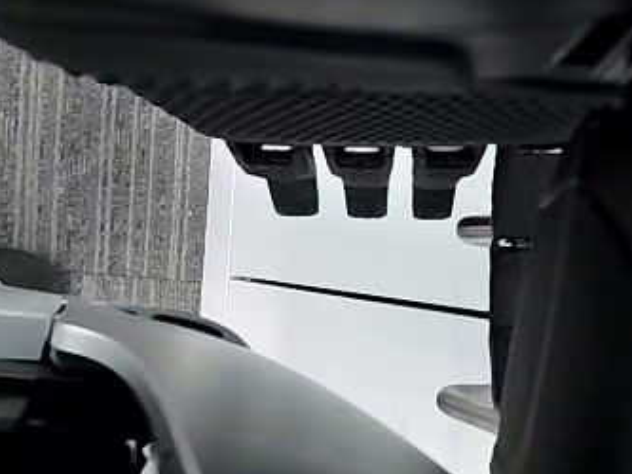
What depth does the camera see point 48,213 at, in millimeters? 602 mm
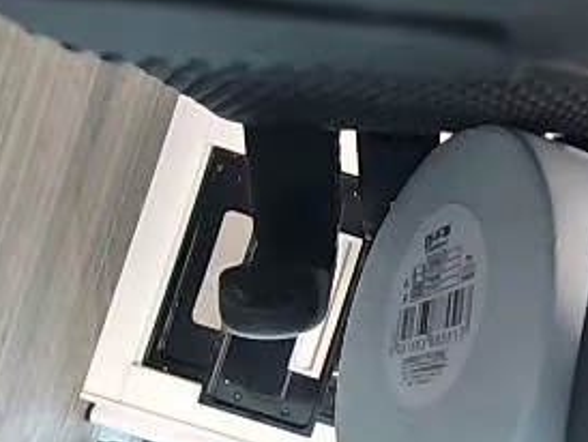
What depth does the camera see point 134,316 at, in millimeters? 1728 mm
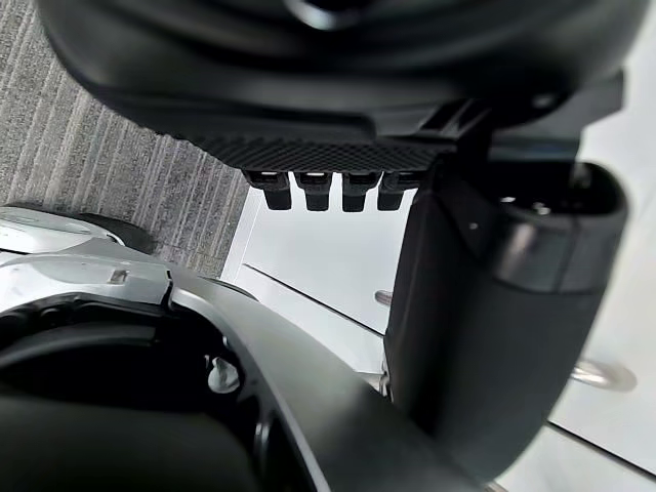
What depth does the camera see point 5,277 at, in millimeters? 73 mm
